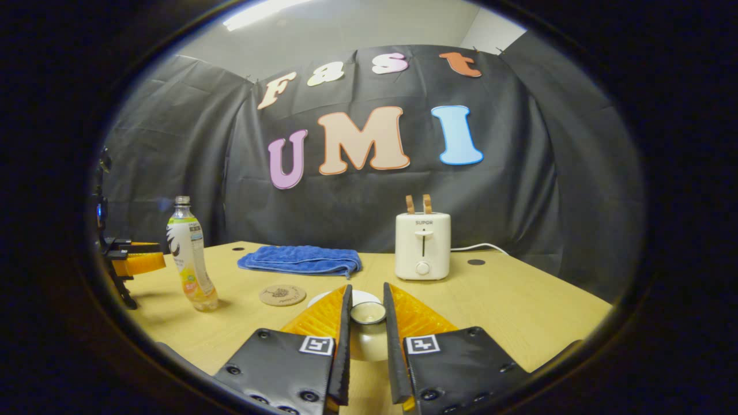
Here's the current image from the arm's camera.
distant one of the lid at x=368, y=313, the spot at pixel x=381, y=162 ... the spot at pixel x=381, y=162
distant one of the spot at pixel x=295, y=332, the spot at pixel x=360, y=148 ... the spot at pixel x=360, y=148
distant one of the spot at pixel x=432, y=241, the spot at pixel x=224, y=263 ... the spot at pixel x=224, y=263
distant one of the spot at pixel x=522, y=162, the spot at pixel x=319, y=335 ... the spot at pixel x=522, y=162
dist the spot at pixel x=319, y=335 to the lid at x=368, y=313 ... 4.7 cm
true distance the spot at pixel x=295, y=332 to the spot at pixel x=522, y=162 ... 83.8 cm
